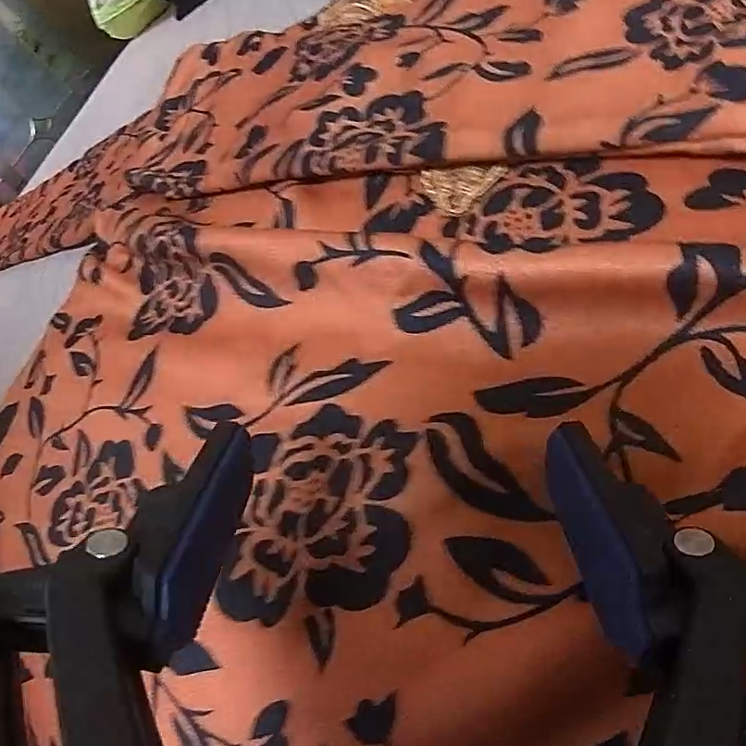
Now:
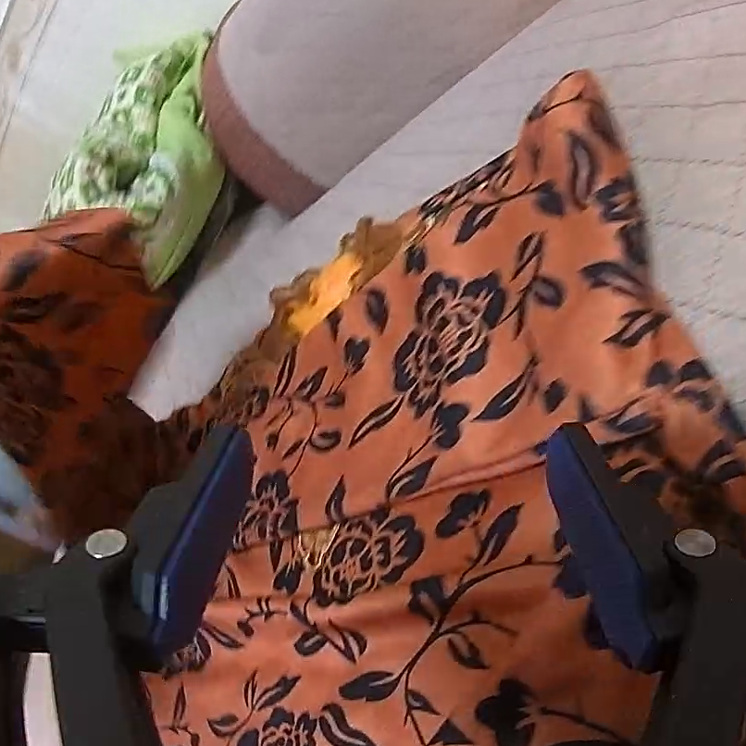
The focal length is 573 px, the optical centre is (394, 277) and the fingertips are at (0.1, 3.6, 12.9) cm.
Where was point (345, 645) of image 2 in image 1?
[498, 326]
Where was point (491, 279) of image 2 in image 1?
out of view
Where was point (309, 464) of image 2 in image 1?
[472, 88]
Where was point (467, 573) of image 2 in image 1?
out of view
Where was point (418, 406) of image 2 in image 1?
[669, 61]
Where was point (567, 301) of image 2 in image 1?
out of view
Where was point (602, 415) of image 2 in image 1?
out of view
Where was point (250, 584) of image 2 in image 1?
[320, 222]
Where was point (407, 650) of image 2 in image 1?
[623, 351]
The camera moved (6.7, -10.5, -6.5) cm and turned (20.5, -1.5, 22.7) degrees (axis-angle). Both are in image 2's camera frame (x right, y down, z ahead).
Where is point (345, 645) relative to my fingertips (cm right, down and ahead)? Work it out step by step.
Same point in image 1: (498, 326)
Lens distortion: noticeable, but triangulation still works here
With the camera's turn undone = (498, 326) rotated by (-20.5, 1.5, -22.7) degrees = (578, 490)
Shift in x = 578 - 345 = 233 px
Pixels from centre = 578 - 394 = 184 px
Depth = (focal length * move right - pixels from centre * move ahead) / shift = (573 * 6.7 - 184 * (-6.5)) / 233 = (3839.1 - (-1196)) / 233 = 5035.1 / 233 = 21.6 cm
Right of the camera ≈ -2.2 cm
Down from the camera ≈ 16.4 cm
Offset = (right, down, depth) - fingertips = (-2.2, 16.4, 21.6) - (0.1, 3.6, 12.9) = (-2.3, 12.8, 8.7) cm
Would the fingertips close on that exact spot? no
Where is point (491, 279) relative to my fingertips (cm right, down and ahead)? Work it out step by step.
Same point in image 1: out of view, so can't triangulate
Estimated depth ≈ 26.9 cm
Right of the camera = (x - centre x) * depth / focal length = (491 - 394) * 26.9 / 573 = 4.6 cm
Down from the camera = (y - centre y) * depth / focal length = (279 - 277) * 26.9 / 573 = 0.1 cm
Offset = (right, down, depth) - fingertips = (4.6, 0.1, 26.9) - (0.1, 3.6, 12.9) = (4.5, -3.5, 14.0) cm
Would the fingertips close on that exact spot? no
